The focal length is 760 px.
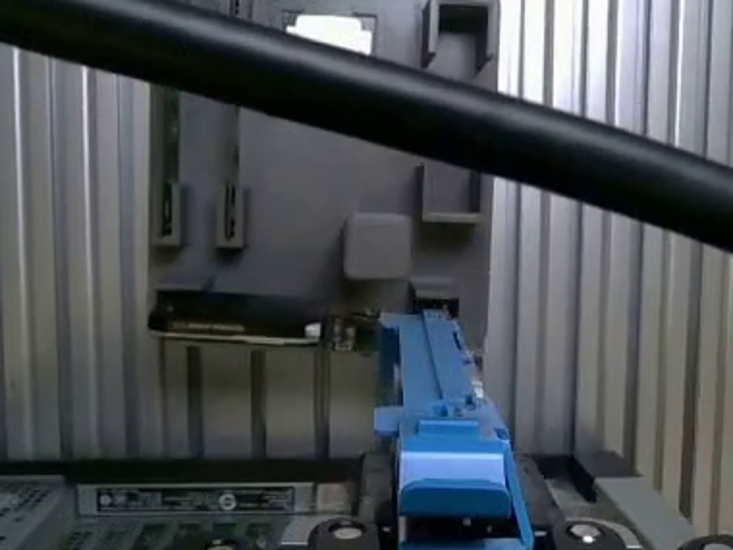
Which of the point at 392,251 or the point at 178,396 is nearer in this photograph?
the point at 392,251

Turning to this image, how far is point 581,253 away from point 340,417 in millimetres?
184

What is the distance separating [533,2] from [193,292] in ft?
0.879

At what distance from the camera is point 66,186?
46.1cm

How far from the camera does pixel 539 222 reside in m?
0.475

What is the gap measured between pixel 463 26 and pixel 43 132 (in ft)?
0.849

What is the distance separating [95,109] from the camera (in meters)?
0.457

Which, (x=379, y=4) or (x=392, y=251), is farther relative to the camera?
(x=379, y=4)

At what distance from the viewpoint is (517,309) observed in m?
0.480

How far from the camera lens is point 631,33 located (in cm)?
46.4

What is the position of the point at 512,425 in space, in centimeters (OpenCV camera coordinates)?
(9.4, 9.7, 48.7)

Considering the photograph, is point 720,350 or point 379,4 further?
point 720,350

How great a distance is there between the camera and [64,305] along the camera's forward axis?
469mm

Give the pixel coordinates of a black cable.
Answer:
[353,85]

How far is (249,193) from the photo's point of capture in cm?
45.5

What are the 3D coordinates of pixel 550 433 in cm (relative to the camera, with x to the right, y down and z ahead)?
(11.9, 10.2, 48.7)

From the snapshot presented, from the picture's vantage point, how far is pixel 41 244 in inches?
18.28
